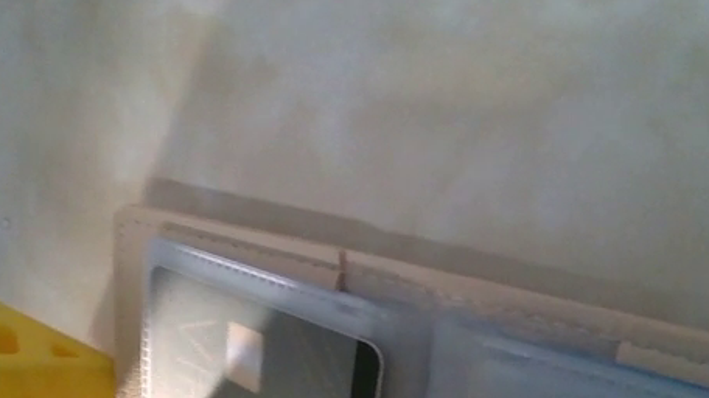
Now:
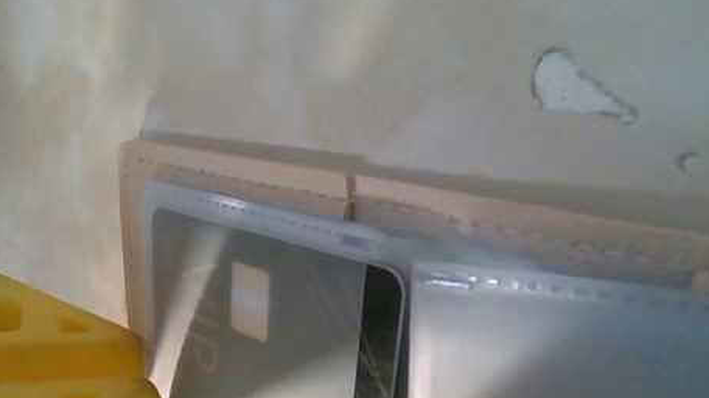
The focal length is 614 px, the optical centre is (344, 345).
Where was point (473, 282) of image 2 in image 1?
moved
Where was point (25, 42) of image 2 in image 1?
[127, 143]
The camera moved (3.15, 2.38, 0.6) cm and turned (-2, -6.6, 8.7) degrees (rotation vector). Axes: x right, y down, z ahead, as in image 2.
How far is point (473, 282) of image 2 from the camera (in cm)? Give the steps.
In image 1: it moved, so can't triangulate
Depth by eye ≈ 7.5 cm
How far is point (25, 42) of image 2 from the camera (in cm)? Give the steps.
In image 1: (127, 143)
Lens distortion: small
Without the rotation = (127, 143) rotated by (2, 6.6, -8.7) degrees = (173, 156)
Disparity in x = 173 − 25 = 148 px
Pixels from centre = 173 − 344 = -171 px
Depth = (focal length × move right − pixels from centre × move ahead) ÷ disparity = (614 × 3.15 − (-171) × 0.6) ÷ 148 = (1934.1 − (-102.6)) ÷ 148 = 2036.7 ÷ 148 = 13.8 cm
